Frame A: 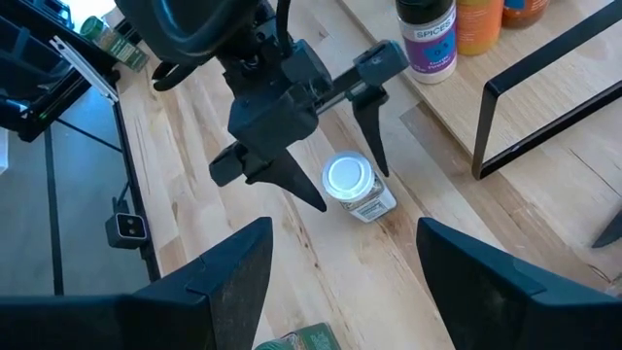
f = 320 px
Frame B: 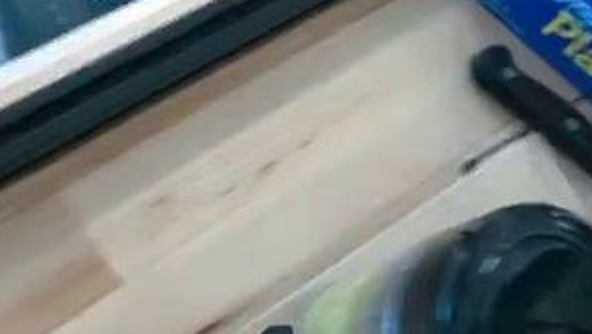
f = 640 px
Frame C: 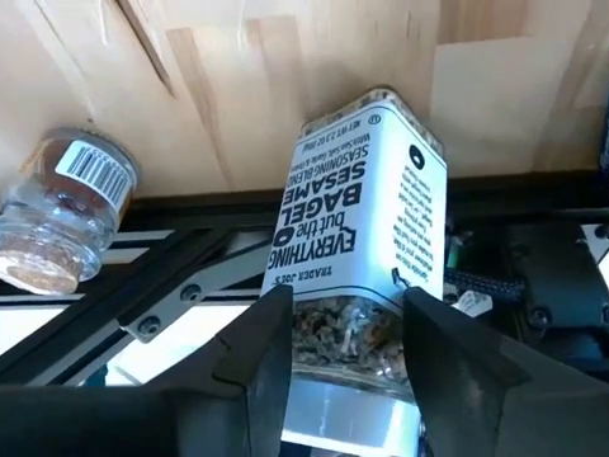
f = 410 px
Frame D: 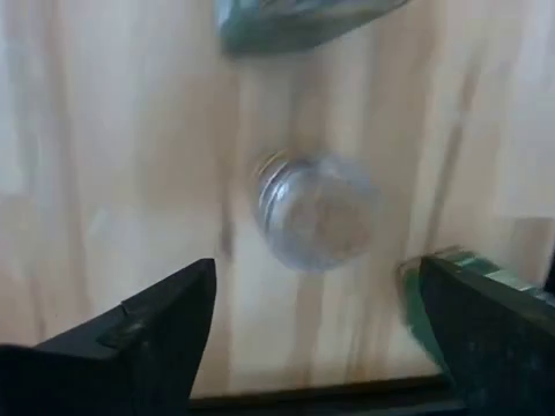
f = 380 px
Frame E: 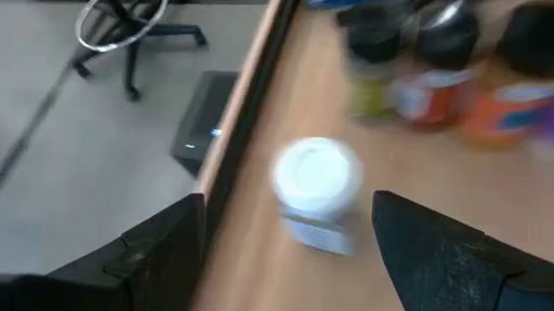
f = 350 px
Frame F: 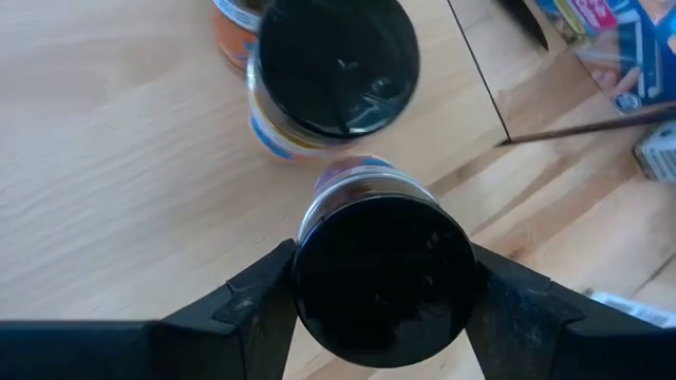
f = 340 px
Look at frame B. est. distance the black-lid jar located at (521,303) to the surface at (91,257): 0.174 m
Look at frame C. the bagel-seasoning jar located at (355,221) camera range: 0.110 m
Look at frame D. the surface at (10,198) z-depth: 0.159 m
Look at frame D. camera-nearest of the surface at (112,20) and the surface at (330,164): The surface at (112,20)
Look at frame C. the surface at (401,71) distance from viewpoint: 0.140 m
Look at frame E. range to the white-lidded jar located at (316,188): 0.187 m
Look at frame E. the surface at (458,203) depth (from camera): 0.275 m
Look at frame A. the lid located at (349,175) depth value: 0.273 m
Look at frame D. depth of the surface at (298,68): 0.168 m
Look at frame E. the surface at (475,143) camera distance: 0.282 m
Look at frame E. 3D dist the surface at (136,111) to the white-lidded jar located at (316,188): 1.479 m
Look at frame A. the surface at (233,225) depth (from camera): 0.437 m
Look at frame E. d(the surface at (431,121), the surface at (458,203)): 0.066 m
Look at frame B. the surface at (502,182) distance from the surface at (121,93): 0.174 m
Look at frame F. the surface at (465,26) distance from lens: 0.272 m
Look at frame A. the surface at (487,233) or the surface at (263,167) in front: The surface at (263,167)
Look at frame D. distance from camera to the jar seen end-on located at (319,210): 0.182 m
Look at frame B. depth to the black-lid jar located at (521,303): 0.111 m
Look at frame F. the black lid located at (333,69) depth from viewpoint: 0.088 m
